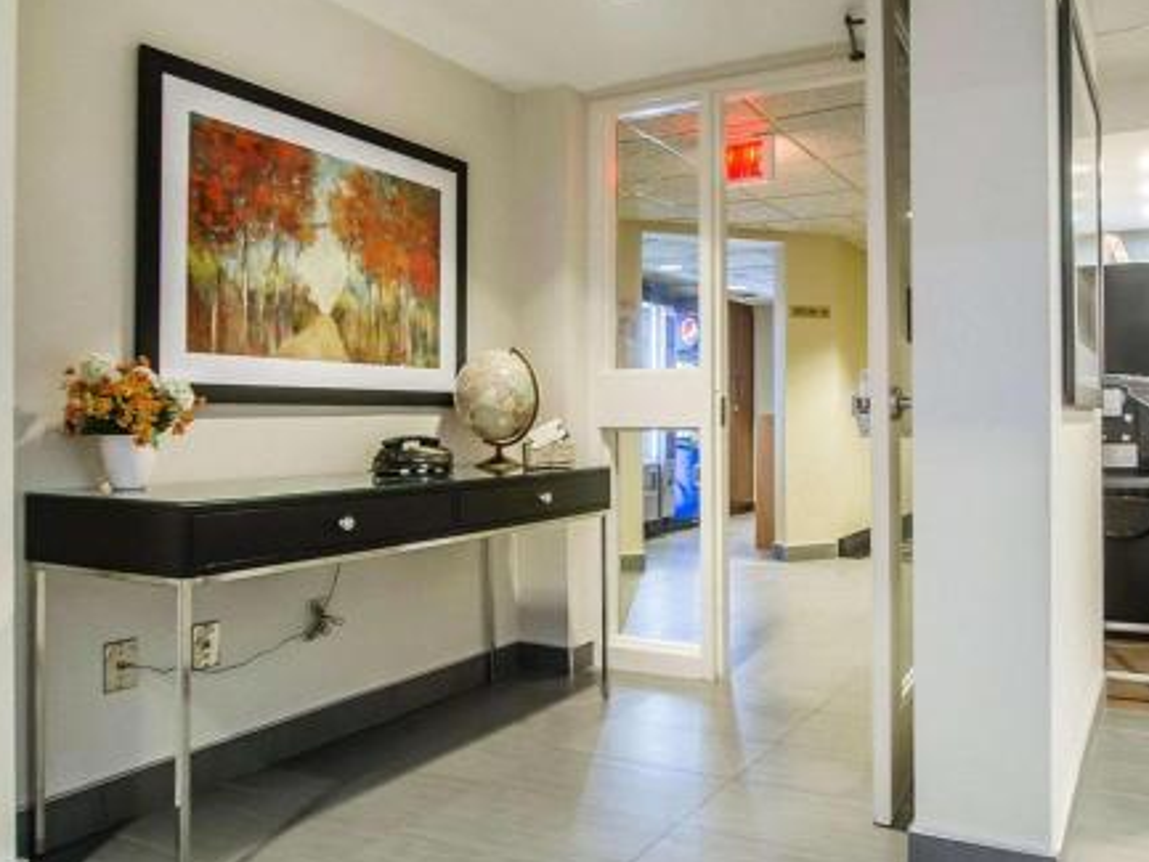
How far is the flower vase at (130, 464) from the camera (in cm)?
224.6
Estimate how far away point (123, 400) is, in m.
2.227
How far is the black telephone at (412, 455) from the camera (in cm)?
285.9
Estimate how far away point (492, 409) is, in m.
3.236
